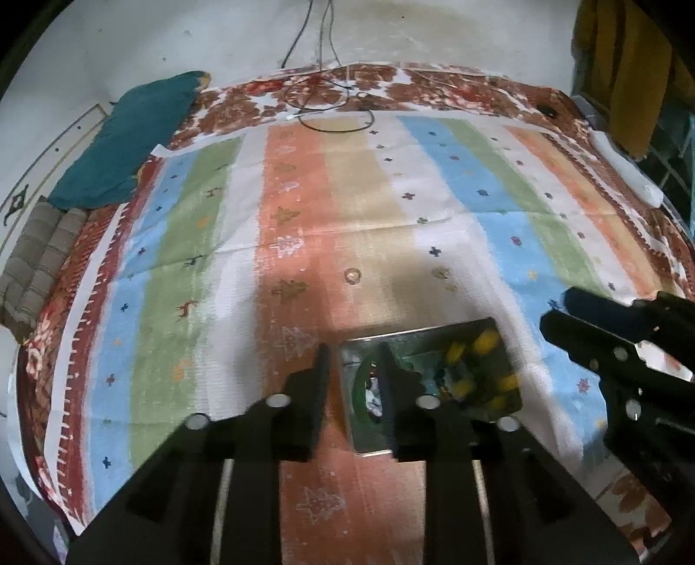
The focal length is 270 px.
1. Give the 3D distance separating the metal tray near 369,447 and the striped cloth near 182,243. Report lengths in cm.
38.2 centimetres
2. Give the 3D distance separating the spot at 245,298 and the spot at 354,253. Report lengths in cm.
14.6 centimetres
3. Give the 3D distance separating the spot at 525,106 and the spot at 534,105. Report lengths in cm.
6.9 centimetres
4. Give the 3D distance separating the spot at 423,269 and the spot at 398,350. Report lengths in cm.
12.7 centimetres
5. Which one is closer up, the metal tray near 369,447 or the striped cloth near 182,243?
the metal tray
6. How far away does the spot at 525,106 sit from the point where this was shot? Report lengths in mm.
673 millimetres
